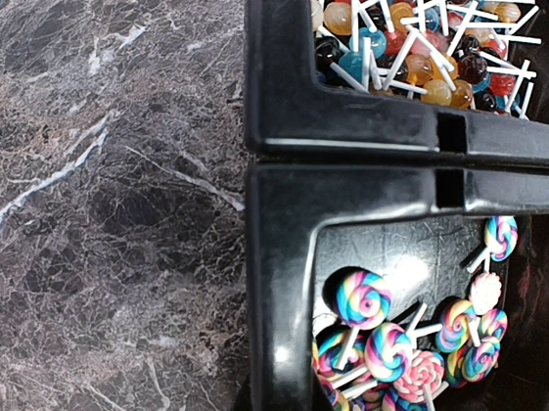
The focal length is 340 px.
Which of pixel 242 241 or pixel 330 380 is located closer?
pixel 330 380

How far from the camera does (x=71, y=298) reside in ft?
0.524

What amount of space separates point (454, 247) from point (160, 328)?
156 millimetres

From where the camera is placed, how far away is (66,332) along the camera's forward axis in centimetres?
15.7

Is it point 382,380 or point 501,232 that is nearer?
point 382,380

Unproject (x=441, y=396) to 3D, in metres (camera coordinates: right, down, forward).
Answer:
(0.086, 0.098, 0.138)

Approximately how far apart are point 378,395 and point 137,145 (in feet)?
0.572

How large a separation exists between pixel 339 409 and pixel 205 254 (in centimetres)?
10.1

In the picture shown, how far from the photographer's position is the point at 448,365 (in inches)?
5.54

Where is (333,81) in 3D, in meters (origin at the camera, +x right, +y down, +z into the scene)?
(0.023, -0.048, 0.124)

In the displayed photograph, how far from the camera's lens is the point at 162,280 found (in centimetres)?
16.8

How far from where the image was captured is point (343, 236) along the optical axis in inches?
5.14

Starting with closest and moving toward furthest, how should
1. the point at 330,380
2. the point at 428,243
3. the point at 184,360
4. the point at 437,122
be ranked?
1. the point at 437,122
2. the point at 330,380
3. the point at 428,243
4. the point at 184,360

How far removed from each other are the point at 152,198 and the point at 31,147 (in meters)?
0.086

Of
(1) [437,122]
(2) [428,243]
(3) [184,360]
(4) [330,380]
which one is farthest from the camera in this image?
(3) [184,360]

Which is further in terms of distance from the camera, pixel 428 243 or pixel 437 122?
pixel 428 243

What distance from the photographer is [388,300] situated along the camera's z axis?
12.9 cm

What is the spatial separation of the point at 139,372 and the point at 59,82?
178 mm

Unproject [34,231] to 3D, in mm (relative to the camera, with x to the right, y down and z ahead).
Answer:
(-138, 15, 160)

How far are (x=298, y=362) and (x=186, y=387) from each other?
0.473ft

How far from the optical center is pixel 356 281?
0.416 ft

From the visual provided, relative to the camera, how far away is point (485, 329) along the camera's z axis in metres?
0.145

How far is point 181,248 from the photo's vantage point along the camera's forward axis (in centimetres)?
17.1
